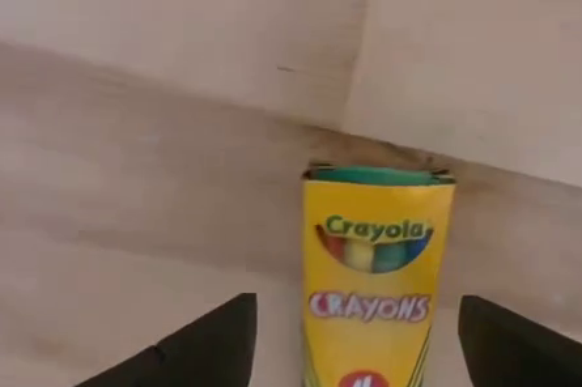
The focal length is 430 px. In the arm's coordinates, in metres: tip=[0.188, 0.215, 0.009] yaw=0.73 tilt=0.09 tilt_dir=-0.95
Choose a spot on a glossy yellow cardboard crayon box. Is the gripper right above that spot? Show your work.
Glossy yellow cardboard crayon box: pixel (369, 320)
Going straight down, the gripper lands at: (367, 310)
Offset right in the picture ≈ 0.000 m
Offset up in the picture ≈ 0.001 m
Picture right, in the arm's axes = (cos(yaw), sin(yaw)) = (cos(0.73), sin(0.73)) = (0.745, 0.667)
Picture up, in the arm's axes = (-sin(yaw), cos(yaw)) = (-0.667, 0.745)
Move = offset right * picture right + offset up * picture up = 0.000 * (0.745, 0.667) + 0.001 * (-0.667, 0.745) = (-0.001, 0.001) m
Target = tip + move = (0.188, 0.215) + (-0.001, 0.001) = (0.187, 0.216) m
Length of the move = sqrt((-0.001)^2 + 0.001^2) = 0.001 m
Lined up (within 0.02 m)? 0.001 < 0.02, so yes
